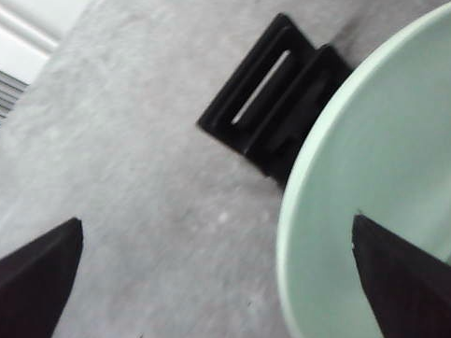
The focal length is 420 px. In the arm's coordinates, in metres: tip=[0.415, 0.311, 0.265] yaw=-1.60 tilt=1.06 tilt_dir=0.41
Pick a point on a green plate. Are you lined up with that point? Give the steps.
Green plate: at (406, 148)
Where the gripper would land if lowered straight down: (350, 288)
Offset right in the image ≈ 0.039 m
Offset up in the image ≈ 0.055 m
Image right, in the arm's axes = (cos(yaw), sin(yaw)) = (cos(-1.60), sin(-1.60)) = (-0.029, -1.000)
Image up, in the arm's axes = (-sin(yaw), cos(yaw)) = (1.000, -0.029)
Move = offset right × image right + offset up × image up = 0.039 × (-0.029, -1.000) + 0.055 × (1.000, -0.029) = (0.054, -0.041) m
Goal = tip + move = (0.415, 0.311) + (0.054, -0.041) = (0.469, 0.270) m
Length of the move = √(0.054² + (-0.041)²) = 0.068 m
Lined up (within 0.02 m)? 0.068 ≥ 0.02, so no
